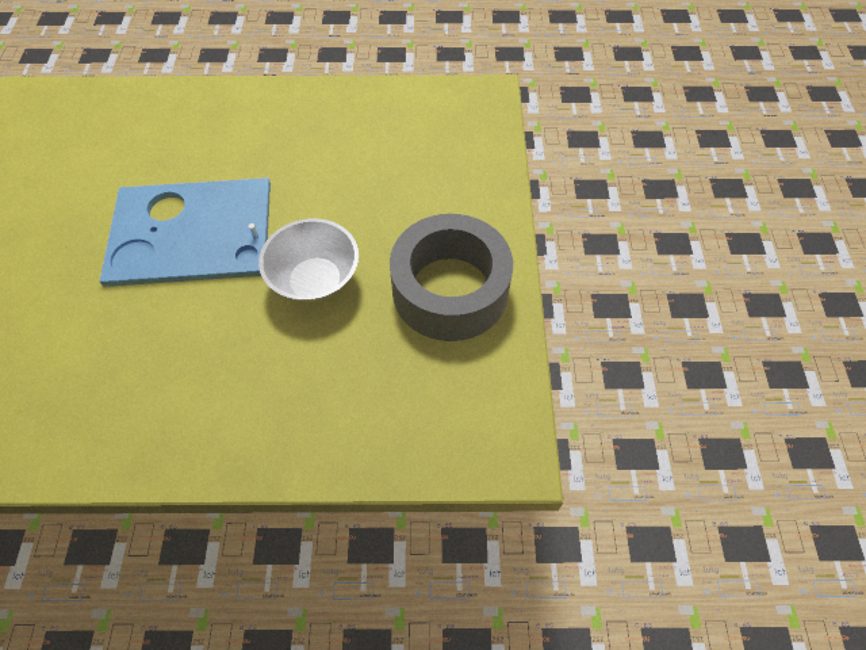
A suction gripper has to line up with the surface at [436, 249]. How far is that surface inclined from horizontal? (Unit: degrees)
90°

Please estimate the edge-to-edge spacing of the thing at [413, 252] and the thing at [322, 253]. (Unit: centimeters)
3 centimeters

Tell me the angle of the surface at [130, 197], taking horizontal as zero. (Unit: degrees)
0°

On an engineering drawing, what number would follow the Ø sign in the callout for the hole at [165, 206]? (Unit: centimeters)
4 centimeters

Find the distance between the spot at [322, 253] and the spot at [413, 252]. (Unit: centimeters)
10 centimeters

